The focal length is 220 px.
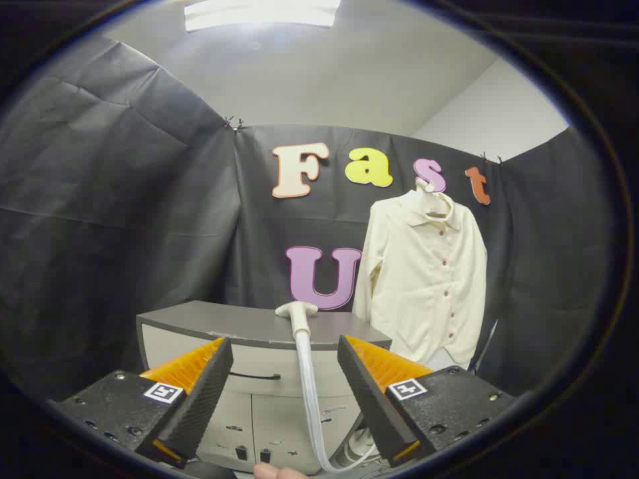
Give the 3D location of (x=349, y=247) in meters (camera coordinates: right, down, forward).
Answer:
(0.126, 0.040, 0.919)

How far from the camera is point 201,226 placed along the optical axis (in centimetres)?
68.5

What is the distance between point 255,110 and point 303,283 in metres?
2.383

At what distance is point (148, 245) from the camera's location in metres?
0.490

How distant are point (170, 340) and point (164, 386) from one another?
0.351 m

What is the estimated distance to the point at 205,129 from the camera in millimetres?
710

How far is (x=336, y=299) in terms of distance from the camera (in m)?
0.886

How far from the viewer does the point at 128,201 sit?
407 mm

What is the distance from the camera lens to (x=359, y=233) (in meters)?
0.931

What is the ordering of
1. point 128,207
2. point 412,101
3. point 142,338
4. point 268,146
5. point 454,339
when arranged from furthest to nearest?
1. point 412,101
2. point 268,146
3. point 454,339
4. point 128,207
5. point 142,338

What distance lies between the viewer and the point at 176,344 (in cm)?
29.7

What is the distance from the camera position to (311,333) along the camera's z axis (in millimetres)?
395

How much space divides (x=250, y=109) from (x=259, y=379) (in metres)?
2.766

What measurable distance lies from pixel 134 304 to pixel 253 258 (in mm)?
536

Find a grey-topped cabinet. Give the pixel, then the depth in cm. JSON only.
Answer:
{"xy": [231, 320], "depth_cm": 43.1}

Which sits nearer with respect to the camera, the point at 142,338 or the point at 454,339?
the point at 142,338

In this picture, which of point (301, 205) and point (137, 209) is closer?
point (137, 209)

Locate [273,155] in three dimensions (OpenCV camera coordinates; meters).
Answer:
(-0.213, -0.475, 0.977)
